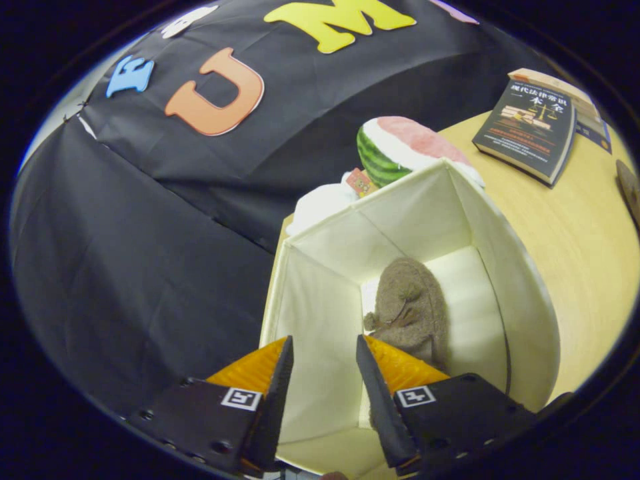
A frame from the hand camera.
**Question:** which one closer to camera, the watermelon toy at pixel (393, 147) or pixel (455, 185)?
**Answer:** pixel (455, 185)

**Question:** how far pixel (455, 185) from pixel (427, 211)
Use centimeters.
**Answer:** about 4.0 cm

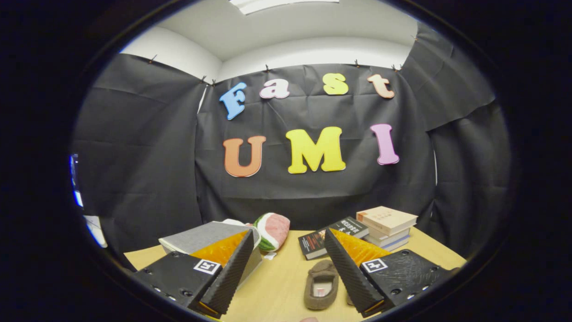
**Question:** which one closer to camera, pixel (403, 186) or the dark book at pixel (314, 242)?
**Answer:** the dark book at pixel (314, 242)

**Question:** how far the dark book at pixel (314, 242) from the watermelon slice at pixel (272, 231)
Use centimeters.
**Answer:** about 17.4 cm

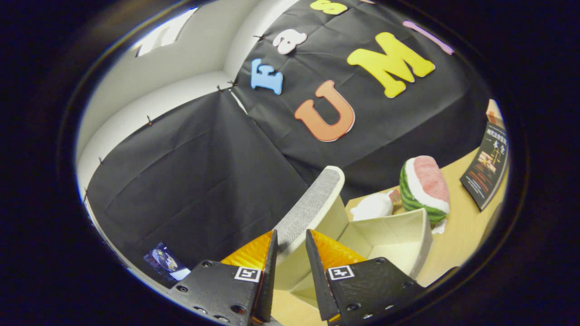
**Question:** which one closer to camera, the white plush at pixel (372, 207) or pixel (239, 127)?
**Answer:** the white plush at pixel (372, 207)

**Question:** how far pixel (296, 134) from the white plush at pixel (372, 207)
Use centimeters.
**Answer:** about 64.0 cm

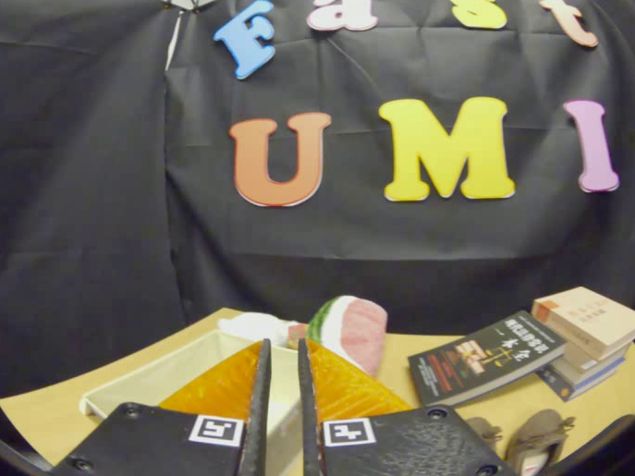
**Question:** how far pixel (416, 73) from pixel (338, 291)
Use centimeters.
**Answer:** about 73.0 cm

